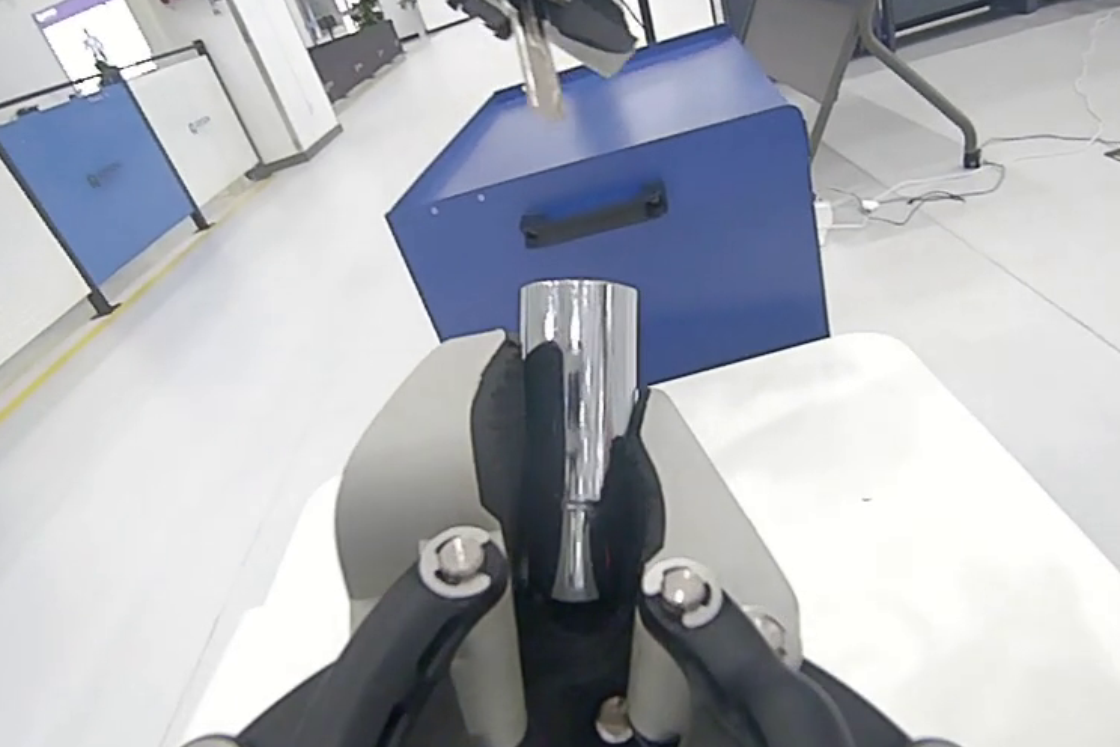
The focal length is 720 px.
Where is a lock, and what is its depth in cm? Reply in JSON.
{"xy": [578, 386], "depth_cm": 12.0}
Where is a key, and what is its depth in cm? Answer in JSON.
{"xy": [539, 76], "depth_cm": 13.8}
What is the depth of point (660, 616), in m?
0.09
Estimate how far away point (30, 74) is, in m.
5.29
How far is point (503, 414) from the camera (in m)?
0.11
